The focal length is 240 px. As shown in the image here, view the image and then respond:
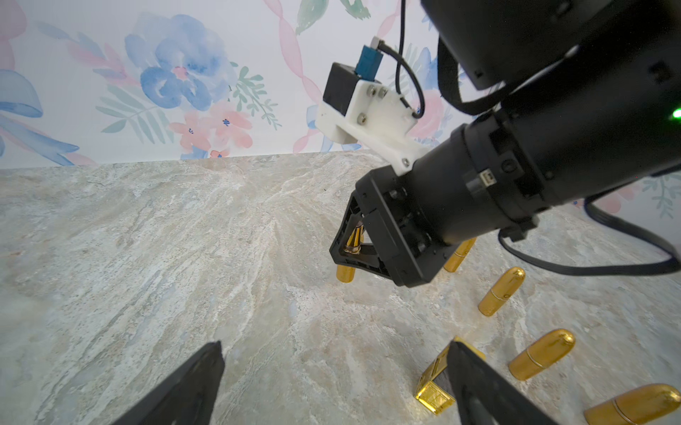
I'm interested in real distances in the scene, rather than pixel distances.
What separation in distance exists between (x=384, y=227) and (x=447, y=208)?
35 mm

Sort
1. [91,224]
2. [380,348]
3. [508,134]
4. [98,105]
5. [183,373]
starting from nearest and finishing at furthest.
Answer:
1. [183,373]
2. [508,134]
3. [380,348]
4. [91,224]
5. [98,105]

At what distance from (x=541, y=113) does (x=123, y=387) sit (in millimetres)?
325

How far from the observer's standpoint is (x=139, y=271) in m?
0.276

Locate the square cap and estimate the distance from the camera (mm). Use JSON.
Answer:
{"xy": [435, 389], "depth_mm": 196}

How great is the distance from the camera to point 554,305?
12.79 inches

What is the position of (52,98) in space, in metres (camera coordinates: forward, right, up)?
(0.369, -0.438, 0.169)

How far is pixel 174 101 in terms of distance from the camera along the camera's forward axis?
433 mm

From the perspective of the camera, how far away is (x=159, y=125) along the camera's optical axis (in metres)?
0.443

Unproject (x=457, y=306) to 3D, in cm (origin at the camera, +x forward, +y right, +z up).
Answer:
(30.1, 15.3, -10.8)

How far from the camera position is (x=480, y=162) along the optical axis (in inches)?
4.44

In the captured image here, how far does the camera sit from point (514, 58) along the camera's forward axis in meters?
0.086

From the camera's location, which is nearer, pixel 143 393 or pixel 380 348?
pixel 143 393

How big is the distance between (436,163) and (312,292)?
0.210 m

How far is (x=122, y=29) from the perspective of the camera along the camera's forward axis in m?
0.357

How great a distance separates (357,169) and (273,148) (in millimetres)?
200

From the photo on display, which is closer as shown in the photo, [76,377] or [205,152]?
[76,377]

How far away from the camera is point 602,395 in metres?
0.245
